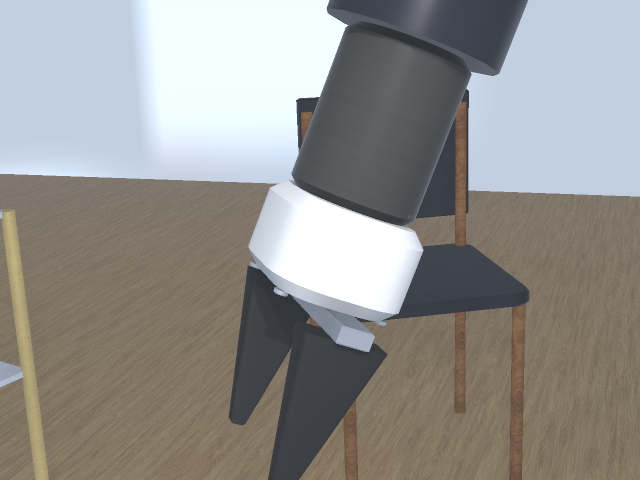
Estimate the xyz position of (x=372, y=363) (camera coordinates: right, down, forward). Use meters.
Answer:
(0.017, 0.039, 0.302)

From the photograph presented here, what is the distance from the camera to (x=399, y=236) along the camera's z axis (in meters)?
0.309

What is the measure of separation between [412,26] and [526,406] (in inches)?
93.04

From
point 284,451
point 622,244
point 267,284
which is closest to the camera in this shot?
point 284,451

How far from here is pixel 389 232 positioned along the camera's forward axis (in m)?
0.307

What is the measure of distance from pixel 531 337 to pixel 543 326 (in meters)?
0.109

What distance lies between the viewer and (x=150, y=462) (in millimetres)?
2321

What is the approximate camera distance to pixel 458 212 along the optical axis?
236.9cm

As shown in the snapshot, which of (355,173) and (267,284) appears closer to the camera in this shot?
(355,173)

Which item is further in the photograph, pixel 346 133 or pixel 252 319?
pixel 252 319

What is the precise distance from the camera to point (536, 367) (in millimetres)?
2785

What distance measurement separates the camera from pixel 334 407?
0.999 ft

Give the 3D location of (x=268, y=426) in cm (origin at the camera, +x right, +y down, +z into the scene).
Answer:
(-13.4, 48.6, 248.3)

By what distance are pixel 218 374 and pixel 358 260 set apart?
8.426ft

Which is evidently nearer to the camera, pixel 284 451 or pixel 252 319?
pixel 284 451

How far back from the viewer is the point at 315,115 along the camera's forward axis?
0.320 m

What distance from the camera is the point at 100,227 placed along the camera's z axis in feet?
15.011

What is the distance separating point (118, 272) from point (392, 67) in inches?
143.85

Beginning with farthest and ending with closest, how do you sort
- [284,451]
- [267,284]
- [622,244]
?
1. [622,244]
2. [267,284]
3. [284,451]

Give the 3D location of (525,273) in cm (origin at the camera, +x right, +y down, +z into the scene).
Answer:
(78.6, 12.8, 364.3)

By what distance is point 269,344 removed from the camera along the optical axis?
1.192 ft

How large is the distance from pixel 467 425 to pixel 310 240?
2231 millimetres
